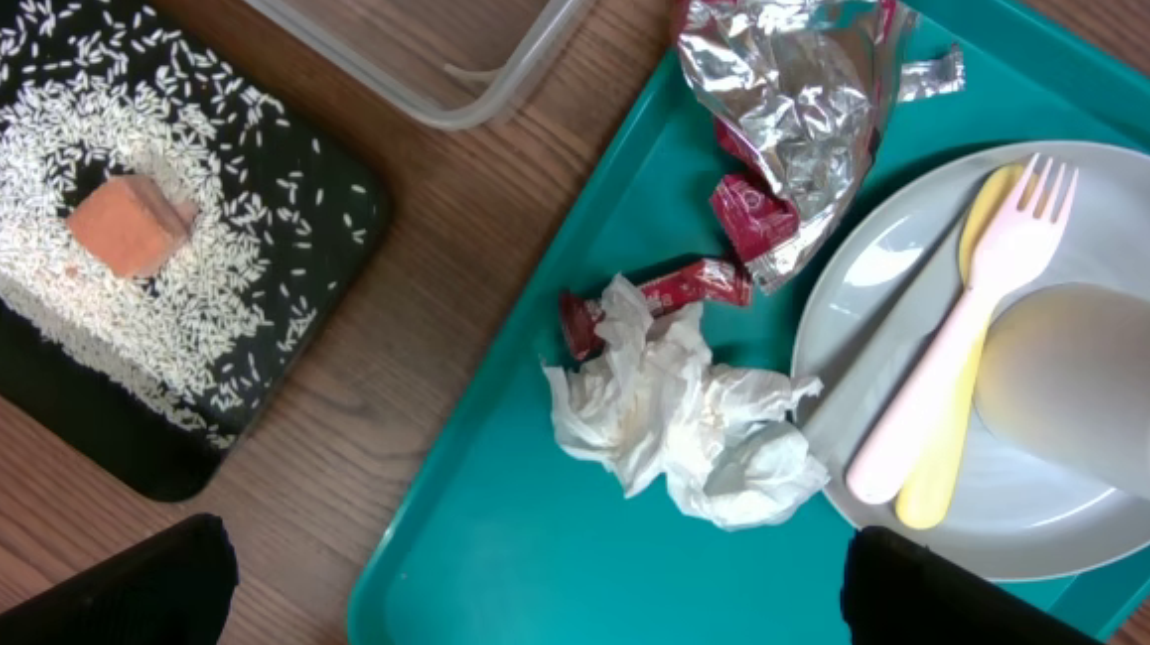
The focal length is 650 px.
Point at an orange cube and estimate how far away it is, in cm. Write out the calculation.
Pixel: (130, 229)
Endpoints: (100, 257), (161, 195)
Span in the image = sqrt((161 - 100)^2 + (257 - 195)^2) = 87 px
True span: about 3.8 cm
Distance from the camera = focal length * true span / span in the image = 650 * 3.8 / 87 = 28.4 cm
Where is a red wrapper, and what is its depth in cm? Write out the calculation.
Pixel: (757, 219)
Endpoints: (735, 175), (773, 247)
Span in the image = sqrt((773 - 735)^2 + (247 - 175)^2) = 81 px
True span: about 3.1 cm
Distance from the camera = focal length * true span / span in the image = 650 * 3.1 / 81 = 24.9 cm
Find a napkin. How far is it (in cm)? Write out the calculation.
Pixel: (660, 413)
Endpoints: (596, 357), (810, 495)
Span in the image = sqrt((810 - 596)^2 + (495 - 357)^2) = 255 px
True span: about 9.9 cm
Distance from the camera = focal length * true span / span in the image = 650 * 9.9 / 255 = 25.2 cm
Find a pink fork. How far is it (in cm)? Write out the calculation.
Pixel: (1021, 239)
Endpoints: (863, 502), (1066, 165)
Span in the image = sqrt((1066 - 863)^2 + (502 - 165)^2) = 393 px
True span: about 15.8 cm
Distance from the camera = focal length * true span / span in the image = 650 * 15.8 / 393 = 26.1 cm
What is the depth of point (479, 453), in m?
0.31
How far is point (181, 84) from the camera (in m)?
0.29
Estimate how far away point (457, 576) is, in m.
0.33
